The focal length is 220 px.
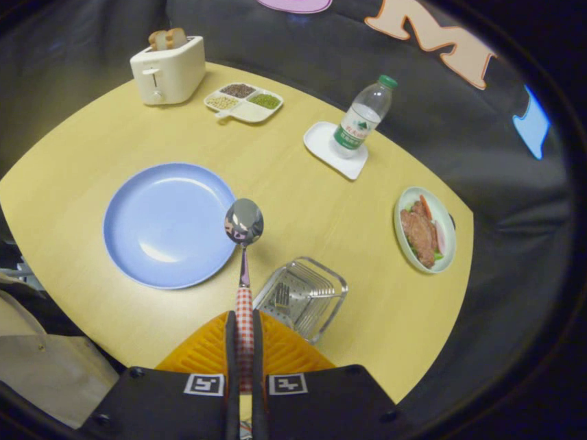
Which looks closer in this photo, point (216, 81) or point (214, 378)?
point (214, 378)

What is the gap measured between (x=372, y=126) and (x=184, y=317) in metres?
0.479

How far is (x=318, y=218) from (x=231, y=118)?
30.6cm

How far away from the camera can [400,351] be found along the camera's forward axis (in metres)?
0.322

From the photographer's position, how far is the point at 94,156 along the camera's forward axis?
313mm

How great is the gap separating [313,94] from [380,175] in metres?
0.368

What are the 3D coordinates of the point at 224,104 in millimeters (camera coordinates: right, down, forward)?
(-139, -299, 423)

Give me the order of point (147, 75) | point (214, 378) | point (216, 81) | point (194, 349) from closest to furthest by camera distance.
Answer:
point (214, 378), point (194, 349), point (147, 75), point (216, 81)

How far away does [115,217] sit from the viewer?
269mm

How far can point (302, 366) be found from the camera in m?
0.080

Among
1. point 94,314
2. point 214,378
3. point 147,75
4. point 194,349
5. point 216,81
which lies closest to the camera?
point 214,378

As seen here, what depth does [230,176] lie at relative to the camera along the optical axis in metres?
0.371

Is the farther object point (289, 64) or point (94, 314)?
point (289, 64)

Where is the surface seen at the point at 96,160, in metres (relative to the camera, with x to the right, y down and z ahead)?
(-0.390, -0.148, 0.311)

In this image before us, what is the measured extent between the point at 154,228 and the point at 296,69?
633mm

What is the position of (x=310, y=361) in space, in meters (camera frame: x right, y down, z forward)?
(0.012, 0.073, 0.083)

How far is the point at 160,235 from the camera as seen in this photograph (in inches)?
11.52

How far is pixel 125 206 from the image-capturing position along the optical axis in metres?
0.285

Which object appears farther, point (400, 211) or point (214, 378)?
point (400, 211)

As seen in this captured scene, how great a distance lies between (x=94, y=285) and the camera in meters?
0.234

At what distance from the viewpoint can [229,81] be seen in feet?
1.617

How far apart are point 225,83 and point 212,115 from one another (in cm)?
17.8

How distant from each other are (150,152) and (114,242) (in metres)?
0.213
